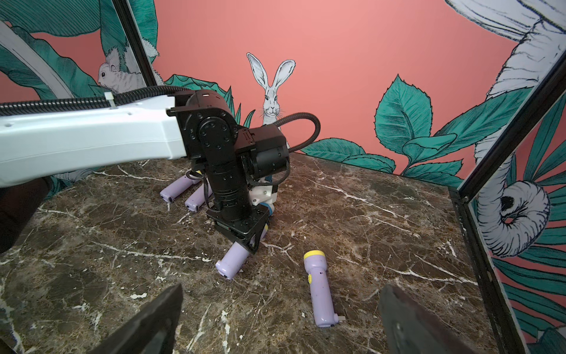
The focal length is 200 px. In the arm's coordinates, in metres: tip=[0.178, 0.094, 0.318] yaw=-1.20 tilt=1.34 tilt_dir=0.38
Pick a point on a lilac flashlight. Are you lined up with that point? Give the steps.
Lilac flashlight: at (327, 319)
Going straight down, the gripper lands: below the picture
Offset right in the picture ≈ 0.072 m
Offset up in the picture ≈ 0.081 m
Picture right, in the arm's axes = (cos(yaw), sin(yaw)) = (cos(-1.20), sin(-1.20)) = (0.362, -0.932)
Picture up, in the arm's axes = (-sin(yaw), cos(yaw)) = (0.932, 0.362)
Move = offset right × picture right + offset up × picture up = 0.072 × (0.362, -0.932) + 0.081 × (0.932, 0.362) = (0.102, -0.038) m
Goal = tip + move = (0.178, 0.094) + (0.102, -0.038) = (0.280, 0.056) m
Length of the move = √(0.102² + (-0.038)²) = 0.109 m
Lined up (within 0.02 m)? 0.109 ≥ 0.02, so no
